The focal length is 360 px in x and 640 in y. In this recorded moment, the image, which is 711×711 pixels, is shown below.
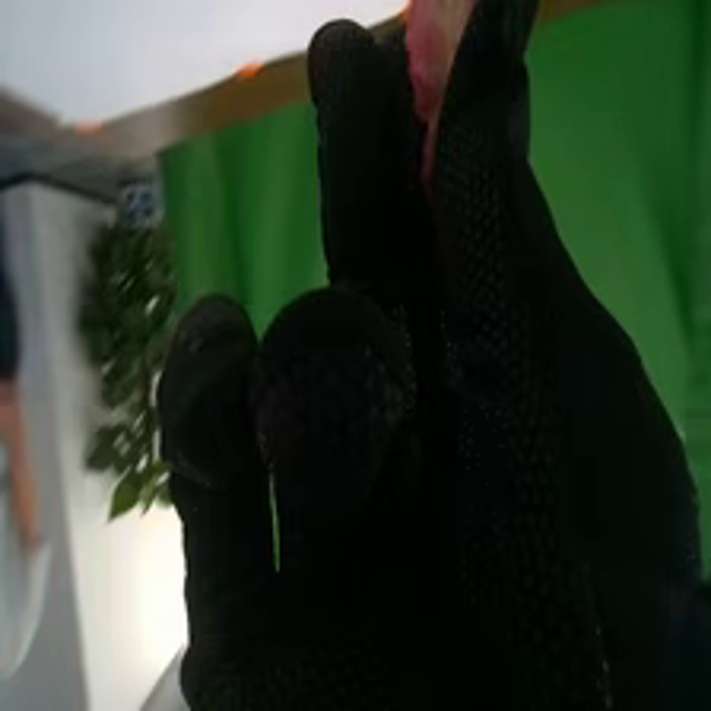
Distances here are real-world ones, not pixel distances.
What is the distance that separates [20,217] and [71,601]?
56.16 inches

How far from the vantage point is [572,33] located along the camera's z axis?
983 mm

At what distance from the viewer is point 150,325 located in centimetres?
275.9

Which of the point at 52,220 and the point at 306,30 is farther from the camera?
the point at 52,220

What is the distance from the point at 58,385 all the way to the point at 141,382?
1.685 feet

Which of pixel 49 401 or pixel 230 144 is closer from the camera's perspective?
pixel 230 144

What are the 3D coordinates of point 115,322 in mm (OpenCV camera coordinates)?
(-1841, -132, 2695)

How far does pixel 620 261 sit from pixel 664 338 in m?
0.184

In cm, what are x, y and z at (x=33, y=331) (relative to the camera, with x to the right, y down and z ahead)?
(-208.9, -7.8, 228.0)

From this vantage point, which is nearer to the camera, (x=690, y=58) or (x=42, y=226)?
(x=690, y=58)

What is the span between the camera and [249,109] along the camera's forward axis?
1.139ft

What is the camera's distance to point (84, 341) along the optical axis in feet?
8.313

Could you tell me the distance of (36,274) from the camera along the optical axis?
2270 millimetres

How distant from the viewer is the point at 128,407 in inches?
108.74

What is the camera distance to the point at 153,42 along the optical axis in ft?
0.821

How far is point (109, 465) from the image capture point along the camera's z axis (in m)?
2.623

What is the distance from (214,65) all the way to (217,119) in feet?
0.223

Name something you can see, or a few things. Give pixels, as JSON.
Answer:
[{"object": "pink flower", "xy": [433, 55]}]
